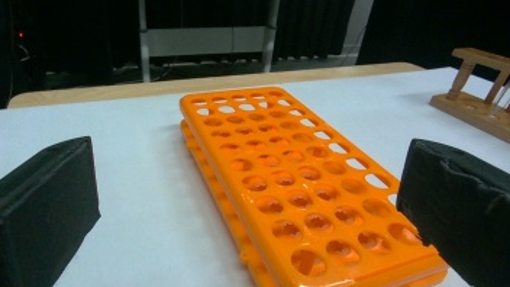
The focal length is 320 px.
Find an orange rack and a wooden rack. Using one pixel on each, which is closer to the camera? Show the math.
Orange rack: pixel (335, 257), depth ≈ 17.2 cm
Wooden rack: pixel (457, 103), depth ≈ 44.6 cm
Comparison: 17.2 < 44.6
Closer: orange rack
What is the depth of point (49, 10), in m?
1.672
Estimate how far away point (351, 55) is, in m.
2.757
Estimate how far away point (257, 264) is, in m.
0.192
